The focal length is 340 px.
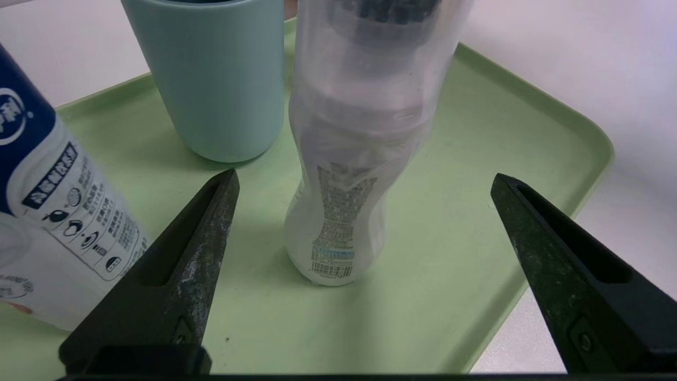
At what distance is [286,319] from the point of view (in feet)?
0.547

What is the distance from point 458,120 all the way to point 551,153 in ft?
0.239

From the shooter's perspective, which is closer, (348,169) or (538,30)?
(348,169)

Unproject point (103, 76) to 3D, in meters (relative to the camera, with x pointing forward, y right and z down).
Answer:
(0.253, -0.176, -0.087)

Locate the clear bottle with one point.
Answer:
(349, 211)

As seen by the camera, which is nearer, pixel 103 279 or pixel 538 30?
pixel 103 279

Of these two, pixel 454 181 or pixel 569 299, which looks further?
pixel 454 181

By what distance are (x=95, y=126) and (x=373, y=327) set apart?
21.5cm

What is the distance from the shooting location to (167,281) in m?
0.077

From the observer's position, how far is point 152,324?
0.216 feet

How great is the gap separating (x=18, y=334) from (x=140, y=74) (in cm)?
18.8

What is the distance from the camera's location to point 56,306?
0.118 metres

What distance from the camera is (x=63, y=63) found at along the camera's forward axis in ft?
0.846

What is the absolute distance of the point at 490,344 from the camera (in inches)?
6.74

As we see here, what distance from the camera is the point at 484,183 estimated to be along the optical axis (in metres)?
0.230

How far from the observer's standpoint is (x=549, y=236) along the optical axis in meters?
0.091

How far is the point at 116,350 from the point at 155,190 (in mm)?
158

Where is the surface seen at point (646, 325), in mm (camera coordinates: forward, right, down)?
(66, 60, 26)
